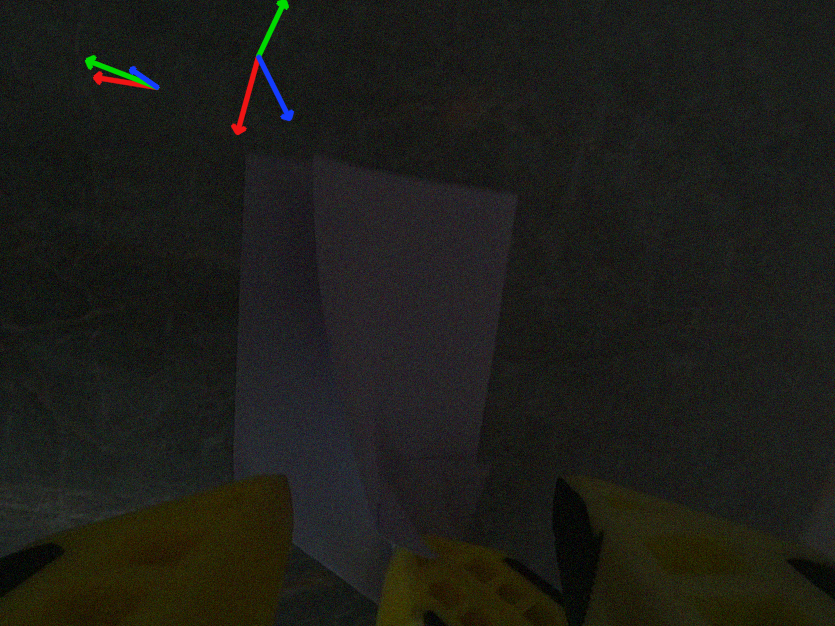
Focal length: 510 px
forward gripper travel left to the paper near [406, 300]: 8.9 cm
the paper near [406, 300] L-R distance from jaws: left: 0.4 cm
